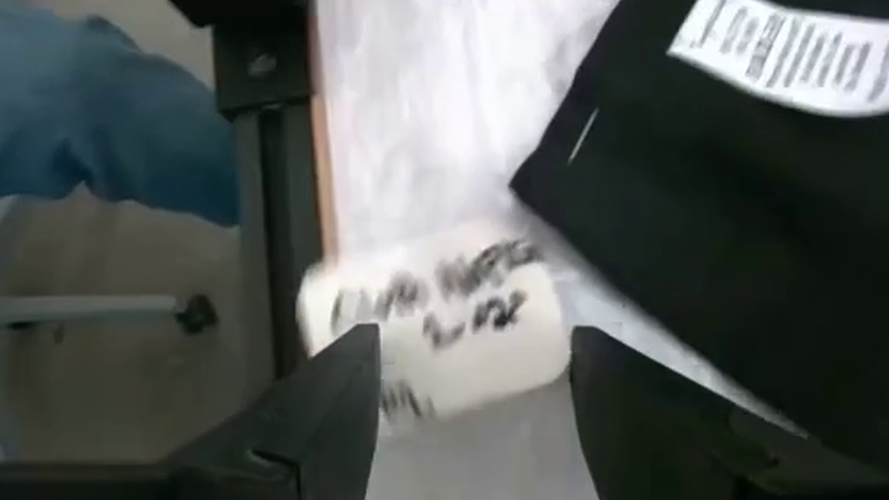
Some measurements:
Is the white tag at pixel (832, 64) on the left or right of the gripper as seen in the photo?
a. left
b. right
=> b
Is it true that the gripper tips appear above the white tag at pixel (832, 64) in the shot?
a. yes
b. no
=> b
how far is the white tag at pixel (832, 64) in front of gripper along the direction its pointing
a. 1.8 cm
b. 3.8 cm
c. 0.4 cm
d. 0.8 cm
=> b
